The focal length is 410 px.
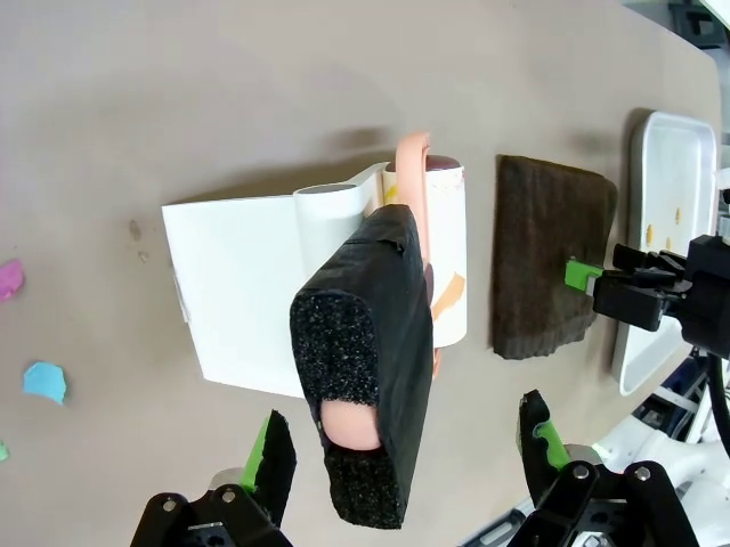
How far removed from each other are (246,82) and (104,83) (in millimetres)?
77

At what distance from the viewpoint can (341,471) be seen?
0.350 ft

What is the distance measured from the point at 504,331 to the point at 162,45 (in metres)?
0.32

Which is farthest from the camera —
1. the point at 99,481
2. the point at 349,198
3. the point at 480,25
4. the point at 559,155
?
the point at 559,155

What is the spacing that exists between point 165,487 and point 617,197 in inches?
18.71

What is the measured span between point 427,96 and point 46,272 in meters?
0.25

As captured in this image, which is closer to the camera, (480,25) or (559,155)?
(480,25)

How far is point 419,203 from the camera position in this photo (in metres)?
0.17

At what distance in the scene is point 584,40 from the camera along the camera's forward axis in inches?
12.02

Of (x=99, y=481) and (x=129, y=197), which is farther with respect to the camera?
(x=99, y=481)

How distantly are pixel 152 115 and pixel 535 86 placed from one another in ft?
0.91

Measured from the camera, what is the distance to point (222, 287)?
19.4 centimetres

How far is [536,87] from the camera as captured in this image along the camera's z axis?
11.42 inches

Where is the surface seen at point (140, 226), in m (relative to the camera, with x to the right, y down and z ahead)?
(-0.116, -0.028, 0.192)

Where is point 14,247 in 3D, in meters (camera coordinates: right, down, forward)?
(-0.182, -0.017, 0.159)

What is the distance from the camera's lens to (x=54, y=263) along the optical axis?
0.567 ft

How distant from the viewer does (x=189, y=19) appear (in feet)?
0.56

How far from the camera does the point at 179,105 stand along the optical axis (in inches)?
7.26

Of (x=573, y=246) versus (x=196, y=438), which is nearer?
(x=196, y=438)

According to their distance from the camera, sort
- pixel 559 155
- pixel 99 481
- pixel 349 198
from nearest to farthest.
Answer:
pixel 349 198 → pixel 99 481 → pixel 559 155

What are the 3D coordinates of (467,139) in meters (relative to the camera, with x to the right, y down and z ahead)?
(0.071, -0.098, 0.272)

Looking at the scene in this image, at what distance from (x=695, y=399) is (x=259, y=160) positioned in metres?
2.46

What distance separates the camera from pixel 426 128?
0.26 m
